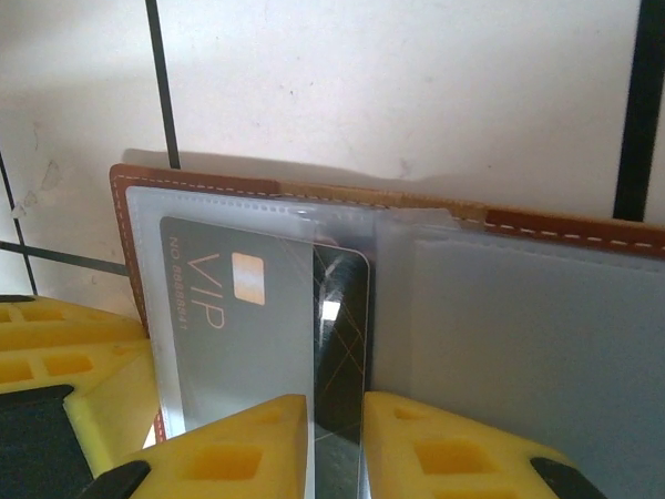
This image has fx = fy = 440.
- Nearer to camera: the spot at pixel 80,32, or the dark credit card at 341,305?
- The dark credit card at 341,305.
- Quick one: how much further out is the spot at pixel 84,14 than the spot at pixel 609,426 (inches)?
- 2 inches.
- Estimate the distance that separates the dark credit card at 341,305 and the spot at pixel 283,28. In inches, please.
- 2 inches.
